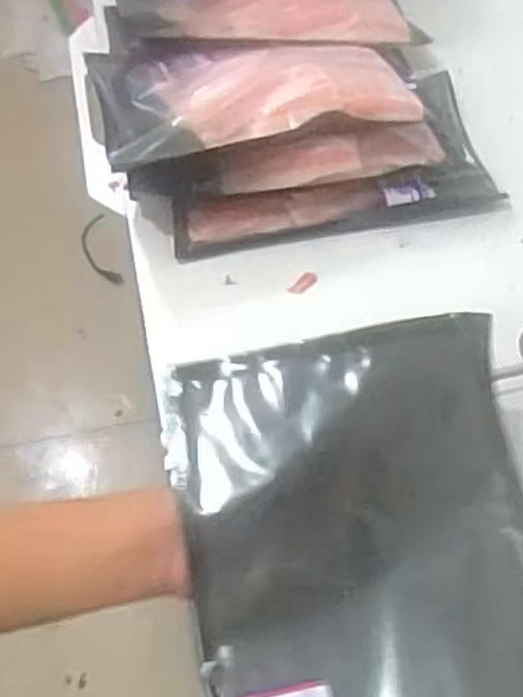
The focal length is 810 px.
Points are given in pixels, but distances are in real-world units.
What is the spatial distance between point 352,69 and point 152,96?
0.18m

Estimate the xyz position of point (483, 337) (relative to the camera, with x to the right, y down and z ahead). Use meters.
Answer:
(0.133, -0.008, 0.487)

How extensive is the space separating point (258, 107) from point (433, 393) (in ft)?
1.08

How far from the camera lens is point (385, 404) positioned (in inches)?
19.26

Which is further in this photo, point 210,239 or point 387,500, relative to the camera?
point 210,239

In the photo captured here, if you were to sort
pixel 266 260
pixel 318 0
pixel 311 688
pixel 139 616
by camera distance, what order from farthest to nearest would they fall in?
1. pixel 139 616
2. pixel 318 0
3. pixel 266 260
4. pixel 311 688

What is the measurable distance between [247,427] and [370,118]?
0.34 m

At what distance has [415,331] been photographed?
48.6 centimetres

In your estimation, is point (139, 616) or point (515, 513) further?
point (139, 616)

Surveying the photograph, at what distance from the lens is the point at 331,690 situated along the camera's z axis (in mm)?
455

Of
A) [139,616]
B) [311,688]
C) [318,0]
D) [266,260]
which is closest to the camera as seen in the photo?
[311,688]

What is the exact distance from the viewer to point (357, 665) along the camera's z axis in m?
0.46

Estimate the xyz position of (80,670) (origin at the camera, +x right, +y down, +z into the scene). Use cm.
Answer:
(-31.8, 56.0, 150.3)

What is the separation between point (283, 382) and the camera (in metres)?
0.48

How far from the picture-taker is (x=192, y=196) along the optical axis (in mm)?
700

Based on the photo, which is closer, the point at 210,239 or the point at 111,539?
the point at 111,539

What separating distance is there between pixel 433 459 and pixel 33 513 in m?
0.23

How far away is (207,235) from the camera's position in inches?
28.46

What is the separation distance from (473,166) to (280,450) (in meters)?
0.36

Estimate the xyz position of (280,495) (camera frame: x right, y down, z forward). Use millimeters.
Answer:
(11, 84, 485)

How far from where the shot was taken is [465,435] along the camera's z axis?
0.49 metres

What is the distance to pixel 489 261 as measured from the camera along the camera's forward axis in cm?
70.2

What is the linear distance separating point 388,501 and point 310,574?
0.201 feet
